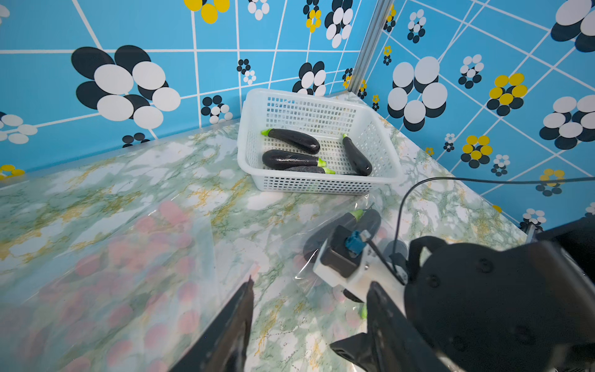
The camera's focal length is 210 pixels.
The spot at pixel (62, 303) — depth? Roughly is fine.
Around 11 inches.

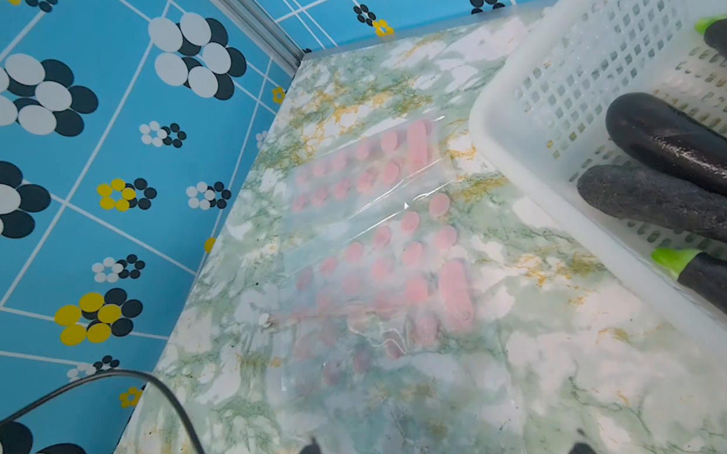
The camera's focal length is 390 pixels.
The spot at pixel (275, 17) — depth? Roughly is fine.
Around 30 inches.

